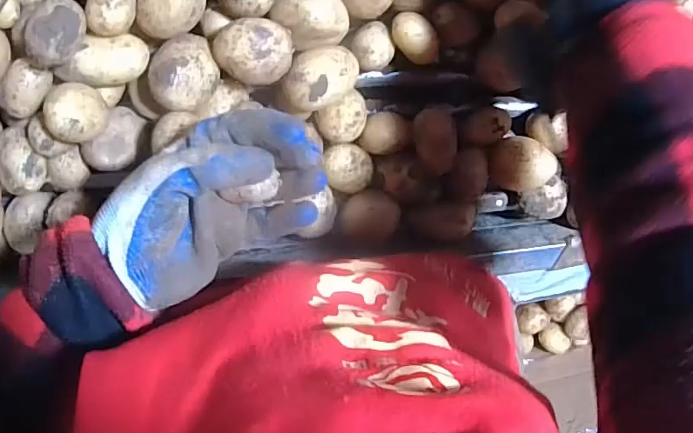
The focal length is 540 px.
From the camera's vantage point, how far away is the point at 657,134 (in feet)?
0.72

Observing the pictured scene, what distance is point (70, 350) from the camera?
270mm

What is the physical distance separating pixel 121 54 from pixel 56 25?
0.06 meters

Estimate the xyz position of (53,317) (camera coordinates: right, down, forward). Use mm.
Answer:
(-166, 60, 270)

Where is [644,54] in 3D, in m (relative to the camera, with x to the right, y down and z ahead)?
(0.152, -0.080, 0.233)

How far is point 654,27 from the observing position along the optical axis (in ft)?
0.78

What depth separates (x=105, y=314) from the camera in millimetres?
277

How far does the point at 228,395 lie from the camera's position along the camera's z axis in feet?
0.69

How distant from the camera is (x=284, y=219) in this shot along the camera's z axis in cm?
33.5

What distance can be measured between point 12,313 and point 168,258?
0.345 ft

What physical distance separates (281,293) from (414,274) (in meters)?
0.10

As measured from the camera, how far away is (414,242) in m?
0.47

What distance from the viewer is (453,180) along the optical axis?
0.45 meters

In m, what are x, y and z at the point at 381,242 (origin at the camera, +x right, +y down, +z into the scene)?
(0.030, 0.023, 0.460)

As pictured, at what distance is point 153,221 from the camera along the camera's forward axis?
28.0 cm
